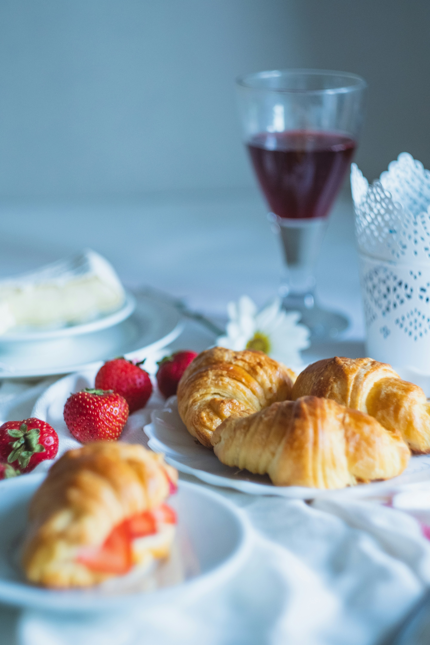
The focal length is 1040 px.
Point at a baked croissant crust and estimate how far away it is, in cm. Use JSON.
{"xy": [312, 445], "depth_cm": 44.0}
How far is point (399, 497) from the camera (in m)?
0.446
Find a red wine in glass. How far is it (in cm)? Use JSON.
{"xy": [300, 169], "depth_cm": 66.4}
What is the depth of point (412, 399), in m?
0.473
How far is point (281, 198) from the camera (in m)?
0.684
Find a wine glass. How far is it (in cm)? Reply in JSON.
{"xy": [302, 166], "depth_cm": 66.3}
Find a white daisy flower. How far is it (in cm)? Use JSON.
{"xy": [265, 331], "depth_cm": 59.4}
